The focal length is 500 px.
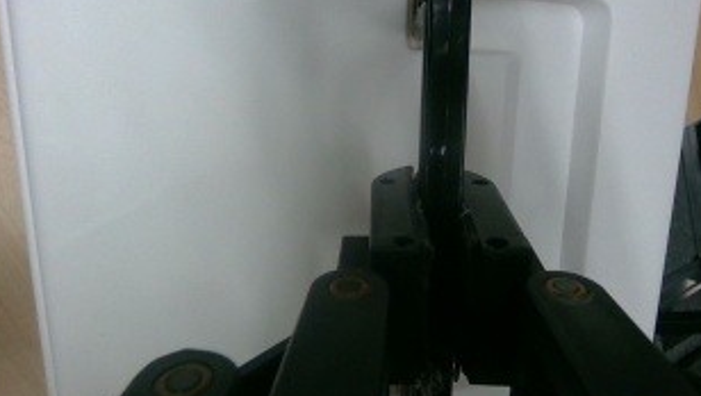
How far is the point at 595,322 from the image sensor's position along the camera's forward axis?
2.56 inches

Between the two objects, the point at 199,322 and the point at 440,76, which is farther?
the point at 199,322

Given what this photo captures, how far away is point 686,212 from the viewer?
121.9 cm

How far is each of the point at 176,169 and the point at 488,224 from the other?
0.150 m

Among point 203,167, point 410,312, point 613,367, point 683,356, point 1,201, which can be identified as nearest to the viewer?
point 613,367

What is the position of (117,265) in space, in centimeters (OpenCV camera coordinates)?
(-9.5, 2.7, 20.8)

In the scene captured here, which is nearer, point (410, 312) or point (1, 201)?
point (410, 312)

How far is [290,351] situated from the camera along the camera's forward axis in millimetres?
62

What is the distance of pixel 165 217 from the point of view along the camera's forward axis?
0.676 feet

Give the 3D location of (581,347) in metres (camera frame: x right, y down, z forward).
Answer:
(0.029, 0.019, 0.060)

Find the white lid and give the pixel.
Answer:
[215, 144]

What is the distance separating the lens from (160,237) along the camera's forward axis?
0.208 metres

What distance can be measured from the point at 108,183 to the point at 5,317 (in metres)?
0.110

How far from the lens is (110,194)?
201 mm

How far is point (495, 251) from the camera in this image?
0.254 feet

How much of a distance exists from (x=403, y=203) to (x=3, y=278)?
239 mm

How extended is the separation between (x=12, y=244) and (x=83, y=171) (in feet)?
0.273

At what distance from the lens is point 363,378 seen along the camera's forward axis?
0.188 feet
